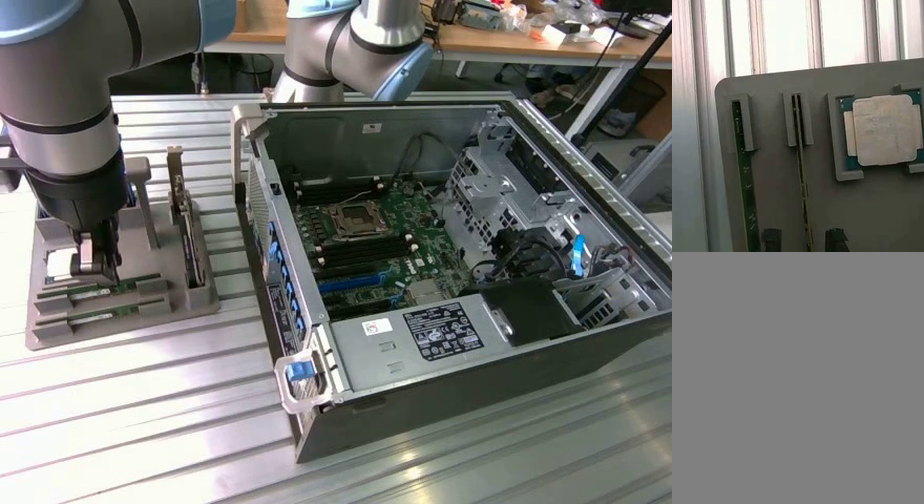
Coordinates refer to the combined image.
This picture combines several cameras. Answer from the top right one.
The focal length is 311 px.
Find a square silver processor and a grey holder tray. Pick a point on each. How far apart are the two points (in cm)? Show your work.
Square silver processor: at (882, 129), depth ≈ 19.4 cm
Grey holder tray: at (906, 212), depth ≈ 20.7 cm
Gap in the image plane ≈ 5.8 cm
Depth gap = 20.7 - 19.4 = 1.3 cm
Distance = sqrt(gap in the image plane^2 + depth gap^2) = sqrt(5.8^2 + 1.3^2) = 5.9 cm
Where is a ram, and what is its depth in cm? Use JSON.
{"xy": [803, 179], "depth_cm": 19.8}
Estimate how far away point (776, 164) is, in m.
0.20
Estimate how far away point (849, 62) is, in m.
0.21
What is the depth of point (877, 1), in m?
0.21
